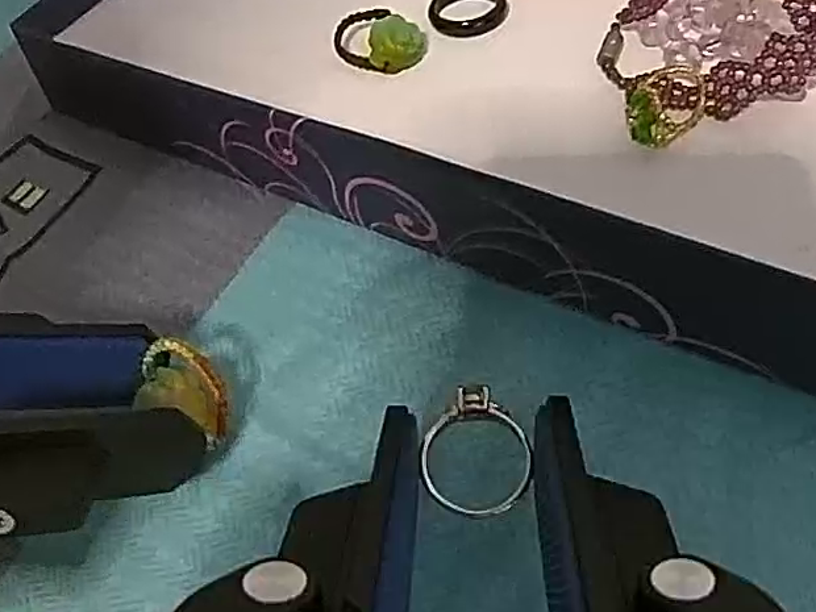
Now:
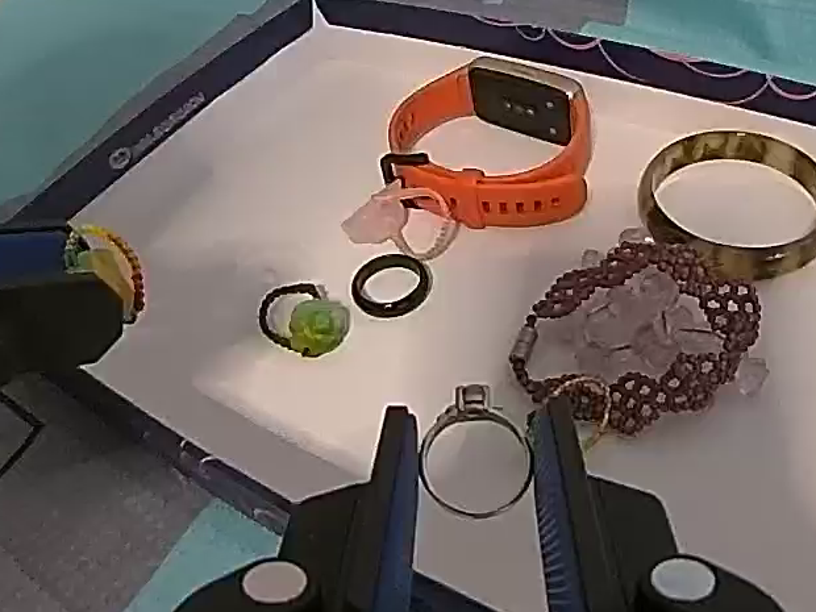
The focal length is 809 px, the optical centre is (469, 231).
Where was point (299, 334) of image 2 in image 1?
[380, 49]
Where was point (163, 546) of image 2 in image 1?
[238, 257]
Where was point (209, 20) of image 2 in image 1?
out of view
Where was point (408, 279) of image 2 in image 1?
[484, 5]
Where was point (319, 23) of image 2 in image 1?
out of view
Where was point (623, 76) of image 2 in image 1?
out of view
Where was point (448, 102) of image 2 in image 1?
out of view
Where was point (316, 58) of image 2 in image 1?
out of view
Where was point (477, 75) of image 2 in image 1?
out of view
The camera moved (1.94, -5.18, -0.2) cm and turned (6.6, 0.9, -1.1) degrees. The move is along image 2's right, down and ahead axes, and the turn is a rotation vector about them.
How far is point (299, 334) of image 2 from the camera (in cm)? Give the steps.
In image 1: (380, 49)
Lens distortion: small
Corrected for the turn = (380, 49) rotated by (-6.6, -0.9, 1.1) degrees = (371, 143)
Parallax in y = 143 − 334 = -191 px
Pixels from centre = 143 − 231 = -88 px
Depth = (focal length × move down − pixels from centre × move ahead) / parallax = (809 × (-5.18) − (-88) × (-0.2)) / (-191) = (-4190.62 − 17.6) / (-191) = -4208.22 / (-191) = 22.0 cm
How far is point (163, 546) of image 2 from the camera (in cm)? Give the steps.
In image 1: (238, 257)
Lens distortion: too large to triangulate
Depth ≈ 17.7 cm
